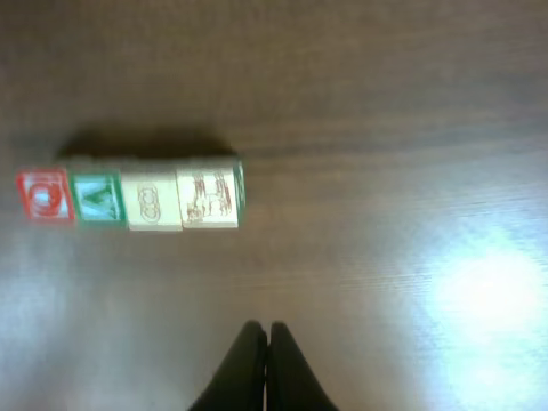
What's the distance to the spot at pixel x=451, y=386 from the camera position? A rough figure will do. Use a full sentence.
The spot at pixel x=451, y=386 has a depth from the camera of 26 cm.
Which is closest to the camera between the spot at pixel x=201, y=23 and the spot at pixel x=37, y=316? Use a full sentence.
Measured from the camera, the closer of the spot at pixel x=201, y=23 and the spot at pixel x=37, y=316 is the spot at pixel x=201, y=23.
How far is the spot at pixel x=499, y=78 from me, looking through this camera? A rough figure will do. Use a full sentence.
The estimated depth of the spot at pixel x=499, y=78 from the camera is 19 cm.
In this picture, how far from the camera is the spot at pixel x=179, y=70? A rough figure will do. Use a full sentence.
The camera is separated from the spot at pixel x=179, y=70 by 20 cm.
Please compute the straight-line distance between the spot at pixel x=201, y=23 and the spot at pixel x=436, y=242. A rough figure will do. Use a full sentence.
In the real scene, the spot at pixel x=201, y=23 and the spot at pixel x=436, y=242 are separated by 18 cm, point to point.
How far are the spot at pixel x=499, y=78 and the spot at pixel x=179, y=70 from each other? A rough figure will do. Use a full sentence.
The segment joining the spot at pixel x=499, y=78 and the spot at pixel x=179, y=70 has a length of 17 cm.
